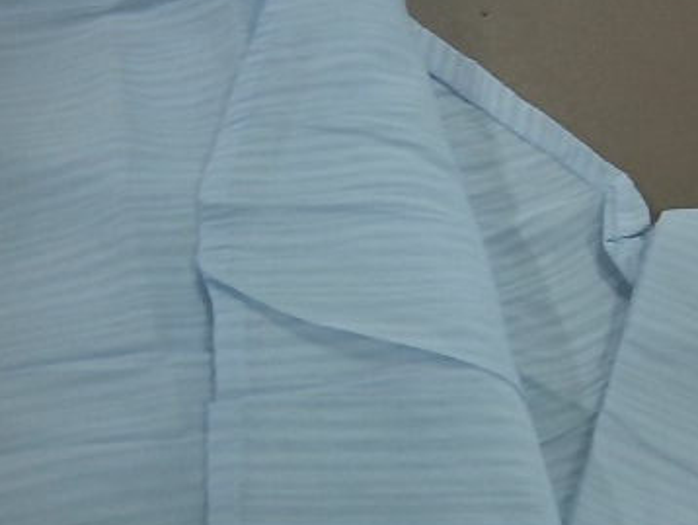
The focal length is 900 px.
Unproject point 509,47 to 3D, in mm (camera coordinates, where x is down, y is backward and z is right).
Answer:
(-80, -331, 60)

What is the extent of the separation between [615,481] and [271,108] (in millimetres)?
162

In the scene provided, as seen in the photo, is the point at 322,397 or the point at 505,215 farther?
the point at 505,215

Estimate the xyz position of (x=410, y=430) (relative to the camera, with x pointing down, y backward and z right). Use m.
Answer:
(0.048, -0.260, 0.018)

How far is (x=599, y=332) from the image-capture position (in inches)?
11.02

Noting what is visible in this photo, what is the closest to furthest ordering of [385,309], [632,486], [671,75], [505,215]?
[632,486] → [385,309] → [505,215] → [671,75]

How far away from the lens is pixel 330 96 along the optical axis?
0.30m

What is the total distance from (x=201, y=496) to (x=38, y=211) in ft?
0.36

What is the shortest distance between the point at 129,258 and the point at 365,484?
0.327 feet

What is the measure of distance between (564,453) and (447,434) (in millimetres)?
36

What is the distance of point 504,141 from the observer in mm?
313

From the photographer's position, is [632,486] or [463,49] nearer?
[632,486]

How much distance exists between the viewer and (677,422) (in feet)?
0.86

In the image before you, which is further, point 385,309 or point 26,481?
point 385,309

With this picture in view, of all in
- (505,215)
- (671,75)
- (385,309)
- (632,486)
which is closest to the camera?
(632,486)

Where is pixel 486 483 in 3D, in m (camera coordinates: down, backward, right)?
(0.062, -0.252, 0.039)

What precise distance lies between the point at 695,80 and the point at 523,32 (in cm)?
6.7

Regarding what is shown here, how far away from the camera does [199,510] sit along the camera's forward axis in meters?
0.25

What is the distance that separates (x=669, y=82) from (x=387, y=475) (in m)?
0.18

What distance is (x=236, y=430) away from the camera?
26.1 centimetres

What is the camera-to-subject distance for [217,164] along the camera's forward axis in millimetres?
301

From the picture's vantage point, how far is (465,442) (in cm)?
25.7

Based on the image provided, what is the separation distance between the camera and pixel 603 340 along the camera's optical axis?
27.8cm
